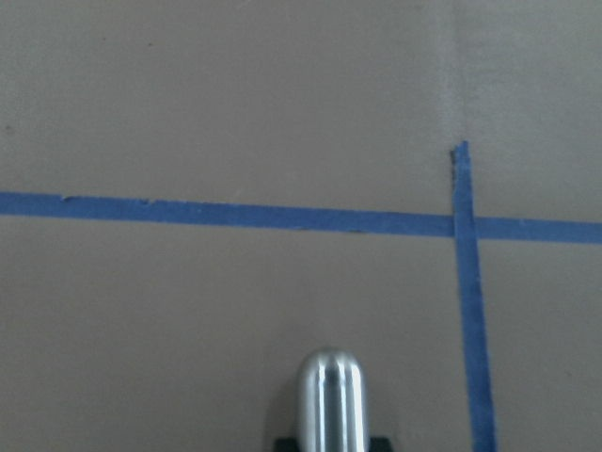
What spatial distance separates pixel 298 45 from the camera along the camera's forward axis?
213 millimetres

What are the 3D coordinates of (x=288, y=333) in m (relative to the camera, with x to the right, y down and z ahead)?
(-0.005, 0.041, 0.172)

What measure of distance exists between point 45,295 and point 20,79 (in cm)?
10.0

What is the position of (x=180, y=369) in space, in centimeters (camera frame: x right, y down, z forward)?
(-4.6, 5.3, 16.5)

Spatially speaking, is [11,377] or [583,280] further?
[583,280]

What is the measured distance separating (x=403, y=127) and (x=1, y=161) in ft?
0.58

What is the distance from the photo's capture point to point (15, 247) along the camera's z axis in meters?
0.17

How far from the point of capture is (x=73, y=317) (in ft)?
0.55

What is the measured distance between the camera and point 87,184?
0.18 m

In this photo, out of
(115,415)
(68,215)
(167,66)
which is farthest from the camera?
(167,66)

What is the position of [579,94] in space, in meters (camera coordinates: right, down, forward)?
(0.139, -0.067, 0.218)

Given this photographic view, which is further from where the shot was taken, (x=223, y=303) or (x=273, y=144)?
(x=273, y=144)

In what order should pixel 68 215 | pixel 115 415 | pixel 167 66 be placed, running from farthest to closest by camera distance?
pixel 167 66, pixel 68 215, pixel 115 415

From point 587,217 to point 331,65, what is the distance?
5.40 inches

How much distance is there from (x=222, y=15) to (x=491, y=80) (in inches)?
5.37

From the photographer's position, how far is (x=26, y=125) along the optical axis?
190mm

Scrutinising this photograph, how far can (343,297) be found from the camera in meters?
0.18

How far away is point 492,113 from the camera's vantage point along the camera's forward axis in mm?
210

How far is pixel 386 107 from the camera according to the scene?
0.21 m

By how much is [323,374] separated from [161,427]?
2.43 inches

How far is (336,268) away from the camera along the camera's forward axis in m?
0.18

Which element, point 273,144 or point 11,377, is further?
point 273,144

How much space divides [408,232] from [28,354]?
0.514 ft
